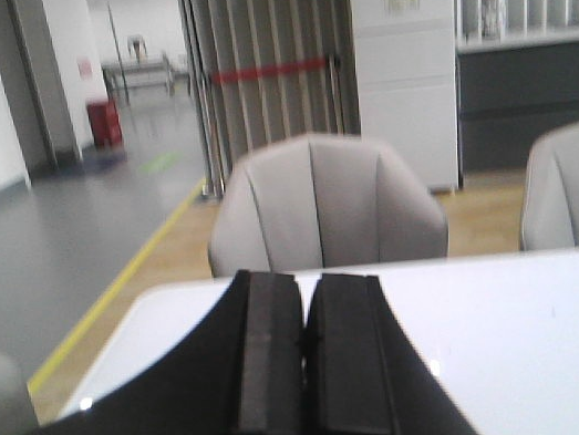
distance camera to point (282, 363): 86 millimetres
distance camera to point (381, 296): 106 millimetres
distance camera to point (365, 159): 1128 millimetres
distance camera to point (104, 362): 758 millimetres
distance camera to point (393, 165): 1119 millimetres
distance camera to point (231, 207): 1090 millimetres
